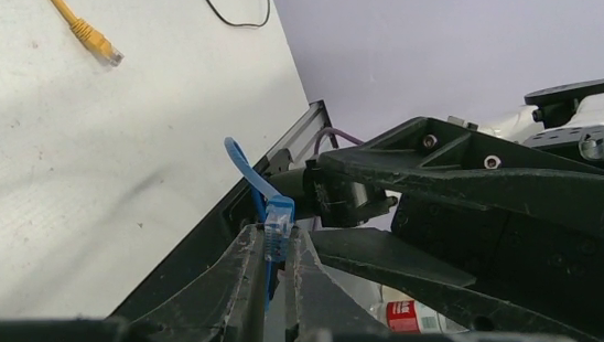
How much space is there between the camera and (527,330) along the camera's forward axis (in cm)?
17.8

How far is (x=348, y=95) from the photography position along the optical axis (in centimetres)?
82.9

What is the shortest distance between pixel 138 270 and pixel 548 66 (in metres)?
0.66

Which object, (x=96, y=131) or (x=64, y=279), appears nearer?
(x=64, y=279)

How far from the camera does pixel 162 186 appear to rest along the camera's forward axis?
1.403 ft

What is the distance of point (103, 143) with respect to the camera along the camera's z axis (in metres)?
0.37

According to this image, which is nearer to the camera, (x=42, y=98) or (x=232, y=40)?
(x=42, y=98)

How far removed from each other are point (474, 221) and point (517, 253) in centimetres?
2.2

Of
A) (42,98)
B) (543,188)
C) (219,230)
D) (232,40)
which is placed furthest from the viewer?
(232,40)

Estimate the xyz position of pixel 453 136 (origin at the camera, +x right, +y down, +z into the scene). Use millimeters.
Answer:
(69, -16, 218)

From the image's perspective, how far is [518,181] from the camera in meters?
0.17

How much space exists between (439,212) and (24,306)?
251 mm

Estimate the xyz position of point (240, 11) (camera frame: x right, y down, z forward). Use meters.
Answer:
(-0.082, -0.212, 0.639)

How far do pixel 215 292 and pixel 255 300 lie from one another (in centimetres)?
1.0

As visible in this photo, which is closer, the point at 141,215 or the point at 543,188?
the point at 543,188

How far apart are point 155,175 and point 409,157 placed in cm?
28.0

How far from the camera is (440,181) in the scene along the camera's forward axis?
173 millimetres

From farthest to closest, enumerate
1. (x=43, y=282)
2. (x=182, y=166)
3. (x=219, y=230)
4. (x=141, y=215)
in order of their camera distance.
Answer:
(x=219, y=230) → (x=182, y=166) → (x=141, y=215) → (x=43, y=282)

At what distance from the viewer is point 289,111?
0.72 metres

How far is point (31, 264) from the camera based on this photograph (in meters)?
0.30

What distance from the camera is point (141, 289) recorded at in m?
0.38

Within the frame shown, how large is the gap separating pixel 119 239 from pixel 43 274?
0.232ft

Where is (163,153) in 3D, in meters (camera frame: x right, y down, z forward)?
(-0.127, -0.015, 0.437)
